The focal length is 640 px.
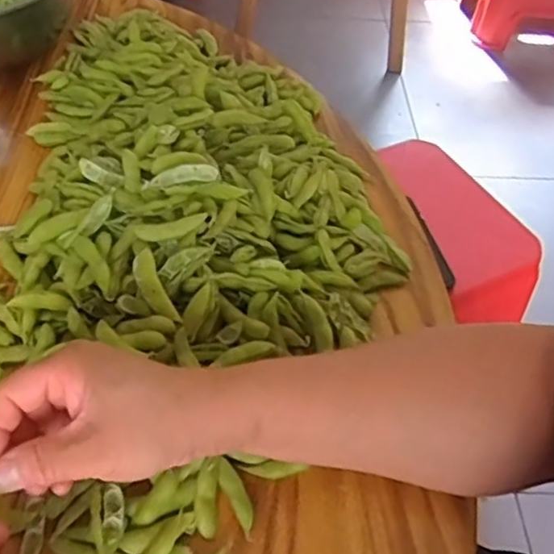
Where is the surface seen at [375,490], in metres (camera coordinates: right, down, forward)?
(0.059, 0.128, 0.410)

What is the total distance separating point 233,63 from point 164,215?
0.27m

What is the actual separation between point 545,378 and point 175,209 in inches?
10.49

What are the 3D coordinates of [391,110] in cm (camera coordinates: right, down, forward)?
(39.1, -57.5, 216.0)

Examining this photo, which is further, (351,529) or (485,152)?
(485,152)

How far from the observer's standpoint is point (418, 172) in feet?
3.23

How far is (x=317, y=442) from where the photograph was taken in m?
0.37

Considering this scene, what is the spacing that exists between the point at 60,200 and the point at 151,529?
0.25 m

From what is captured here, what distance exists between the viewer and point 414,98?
6.977ft

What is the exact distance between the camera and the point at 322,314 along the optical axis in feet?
1.51

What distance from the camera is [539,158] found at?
1.99 m

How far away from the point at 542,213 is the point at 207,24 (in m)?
1.45

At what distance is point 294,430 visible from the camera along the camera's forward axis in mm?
359

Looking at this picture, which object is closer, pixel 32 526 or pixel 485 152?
pixel 32 526

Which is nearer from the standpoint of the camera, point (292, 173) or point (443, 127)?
point (292, 173)

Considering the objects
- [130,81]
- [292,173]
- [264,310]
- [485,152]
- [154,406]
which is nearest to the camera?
[154,406]

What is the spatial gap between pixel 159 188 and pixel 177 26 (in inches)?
13.17

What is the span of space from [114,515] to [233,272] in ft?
0.55

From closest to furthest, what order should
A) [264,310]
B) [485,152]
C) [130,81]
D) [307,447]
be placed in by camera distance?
[307,447] < [264,310] < [130,81] < [485,152]

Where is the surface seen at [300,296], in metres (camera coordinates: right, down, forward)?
(0.016, 0.013, 0.461)

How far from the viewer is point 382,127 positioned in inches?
84.69

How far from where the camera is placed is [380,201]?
564 mm

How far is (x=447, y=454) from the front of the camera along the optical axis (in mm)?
380
